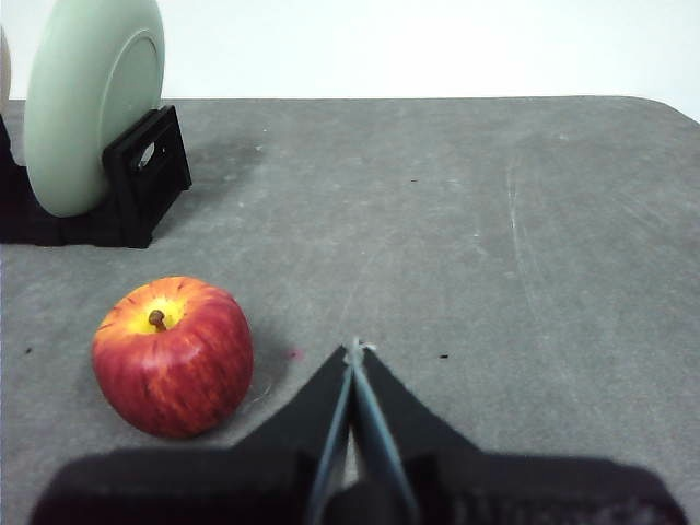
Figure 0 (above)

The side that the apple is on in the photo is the left.
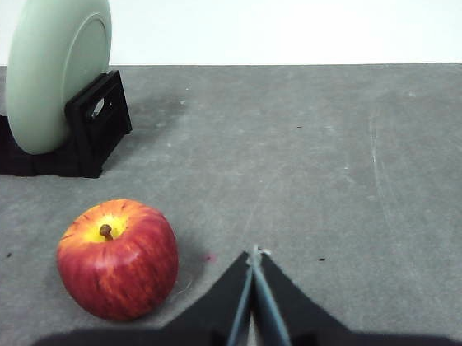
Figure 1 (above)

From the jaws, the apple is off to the left as seen in the photo.
